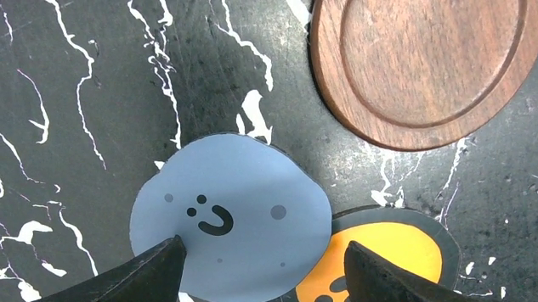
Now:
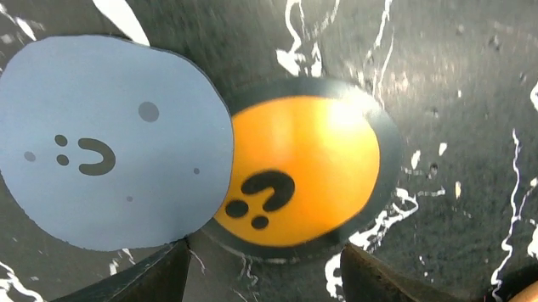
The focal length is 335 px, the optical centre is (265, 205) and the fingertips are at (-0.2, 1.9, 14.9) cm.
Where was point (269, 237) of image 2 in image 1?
out of view
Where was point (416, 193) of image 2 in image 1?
[468, 294]
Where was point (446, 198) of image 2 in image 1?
[493, 298]
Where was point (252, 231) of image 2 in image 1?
out of view
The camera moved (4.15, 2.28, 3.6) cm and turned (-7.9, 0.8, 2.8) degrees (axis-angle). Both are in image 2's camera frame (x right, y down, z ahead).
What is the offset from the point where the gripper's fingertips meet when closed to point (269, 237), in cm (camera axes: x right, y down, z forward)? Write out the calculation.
In image 1: out of view, so can't triangulate
Depth ≈ 15.1 cm
Right of the camera = (x - centre x) × depth / focal length = (269 - 265) × 15.1 / 335 = 0.2 cm
Down from the camera = (y - centre y) × depth / focal length = (237 - 205) × 15.1 / 335 = 1.4 cm
Offset = (right, down, depth) - fingertips = (0.2, 1.4, 15.1) - (-0.2, 1.9, 14.9) = (0.4, -0.5, 0.2) cm
Between the fingers? yes
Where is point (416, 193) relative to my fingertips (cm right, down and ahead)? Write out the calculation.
In image 1: (468, 294)
Lens distortion: small
Corrected for the turn = (468, 294) rotated by (7.9, -0.8, -2.8) degrees = (460, 236)
Disparity in x = 460 - 416 = 44 px
Pixels from centre = 460 - 265 = 195 px
Depth = (focal length × move right - pixels from centre × move ahead) / disparity = (335 × 4.15 - 195 × 3.6) / 44 = (1390.25 - 702) / 44 = 688.25 / 44 = 15.6 cm
Right of the camera = (x - centre x) × depth / focal length = (416 - 265) × 15.6 / 335 = 7.0 cm
Down from the camera = (y - centre y) × depth / focal length = (193 - 205) × 15.6 / 335 = -0.6 cm
Offset = (right, down, depth) - fingertips = (7.0, -0.6, 15.6) - (-0.2, 1.9, 14.9) = (7.2, -2.5, 0.7) cm
Between the fingers? no
